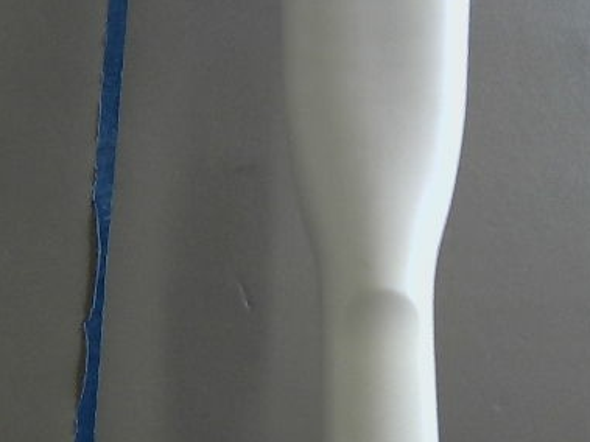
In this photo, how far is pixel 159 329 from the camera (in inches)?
15.12

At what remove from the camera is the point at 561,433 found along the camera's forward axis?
1.347ft

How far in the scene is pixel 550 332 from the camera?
1.321 feet

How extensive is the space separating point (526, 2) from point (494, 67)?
0.127 feet

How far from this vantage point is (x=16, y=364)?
1.247 ft

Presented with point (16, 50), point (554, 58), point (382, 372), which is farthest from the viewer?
point (554, 58)

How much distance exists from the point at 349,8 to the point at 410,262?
0.050 metres

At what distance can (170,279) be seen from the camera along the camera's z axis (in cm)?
38.1

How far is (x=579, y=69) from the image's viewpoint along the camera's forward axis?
0.385 metres

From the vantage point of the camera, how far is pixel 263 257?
0.384 metres

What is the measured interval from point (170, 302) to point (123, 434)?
7.5cm

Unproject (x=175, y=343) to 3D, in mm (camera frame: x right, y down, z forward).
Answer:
(-63, 65, 386)

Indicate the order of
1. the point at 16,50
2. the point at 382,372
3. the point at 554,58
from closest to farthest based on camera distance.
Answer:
the point at 382,372
the point at 16,50
the point at 554,58

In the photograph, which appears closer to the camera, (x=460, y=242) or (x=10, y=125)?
(x=10, y=125)

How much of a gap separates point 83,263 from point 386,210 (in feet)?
0.902

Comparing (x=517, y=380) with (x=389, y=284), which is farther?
(x=517, y=380)

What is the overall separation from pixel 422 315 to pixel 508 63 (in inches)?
11.11

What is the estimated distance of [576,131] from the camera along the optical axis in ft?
1.278

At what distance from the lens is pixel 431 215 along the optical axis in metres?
0.138

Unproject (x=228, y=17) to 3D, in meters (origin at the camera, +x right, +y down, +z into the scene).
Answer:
(-0.034, -0.104, 0.367)

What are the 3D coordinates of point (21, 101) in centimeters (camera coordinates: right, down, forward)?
(-13.8, -6.0, 36.4)

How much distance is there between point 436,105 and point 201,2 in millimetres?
256
